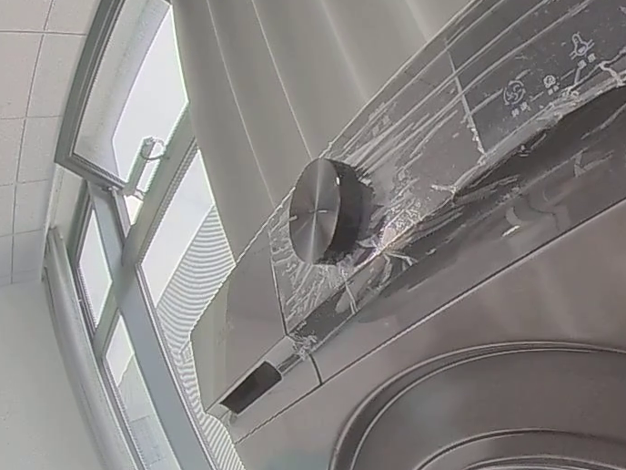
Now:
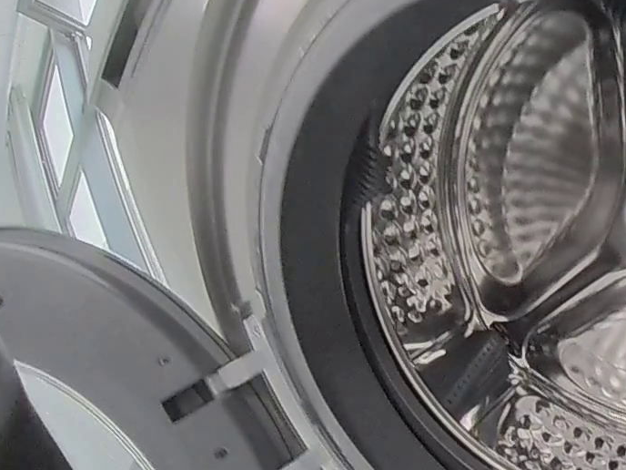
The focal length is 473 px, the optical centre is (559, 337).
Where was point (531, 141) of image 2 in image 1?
hidden
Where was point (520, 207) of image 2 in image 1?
hidden
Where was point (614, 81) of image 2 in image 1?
out of view
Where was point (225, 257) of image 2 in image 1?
out of view
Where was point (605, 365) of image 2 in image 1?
out of view
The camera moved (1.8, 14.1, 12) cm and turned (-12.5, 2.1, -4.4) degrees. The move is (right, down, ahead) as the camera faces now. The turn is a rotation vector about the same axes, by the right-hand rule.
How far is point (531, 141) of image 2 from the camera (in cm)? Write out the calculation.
Same point in image 1: hidden, so can't triangulate
Depth ≈ 46.3 cm
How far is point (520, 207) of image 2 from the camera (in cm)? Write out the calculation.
Same point in image 1: hidden, so can't triangulate
Depth ≈ 49.5 cm
